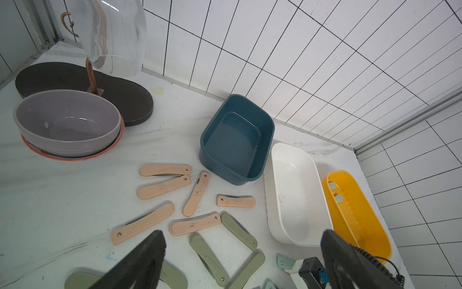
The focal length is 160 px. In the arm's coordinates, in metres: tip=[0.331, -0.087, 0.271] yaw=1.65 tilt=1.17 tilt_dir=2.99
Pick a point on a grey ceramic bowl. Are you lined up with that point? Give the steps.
Grey ceramic bowl: pixel (68, 121)
Where the gripper would land, going straight down: (169, 261)
Offset right in the picture ≈ -0.214 m
Offset up in the picture ≈ 0.177 m
Picture right, in the arm's axes = (cos(yaw), sin(yaw)) = (cos(1.65), sin(1.65)) = (-0.079, 0.997)
Picture up, in the arm's axes = (-sin(yaw), cos(yaw)) = (-0.997, -0.079)
Move = offset right · picture right + offset up · picture up = -0.214 · (-0.079, 0.997) + 0.177 · (-0.997, -0.079) = (-0.160, -0.227) m
New position = tip + move = (0.331, -0.087) + (-0.160, -0.227) = (0.171, -0.314) m
Length of the move = √((-0.160)² + (-0.227)²) = 0.278 m
Lined up (within 0.02 m)? 0.278 ≥ 0.02, so no
